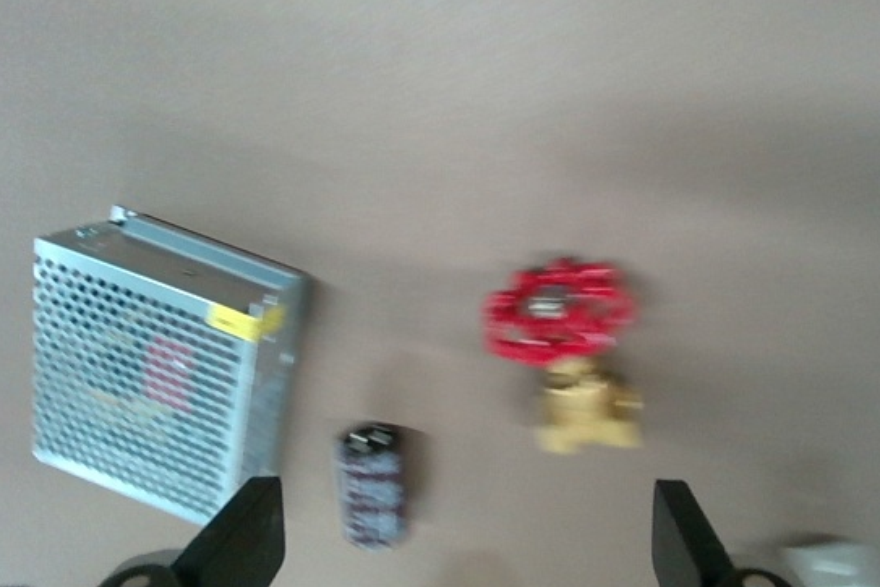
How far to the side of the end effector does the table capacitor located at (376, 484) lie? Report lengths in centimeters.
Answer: left 4.5cm
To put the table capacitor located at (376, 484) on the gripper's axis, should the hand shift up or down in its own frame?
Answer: down
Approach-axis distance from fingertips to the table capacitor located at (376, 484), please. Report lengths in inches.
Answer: 3.8in
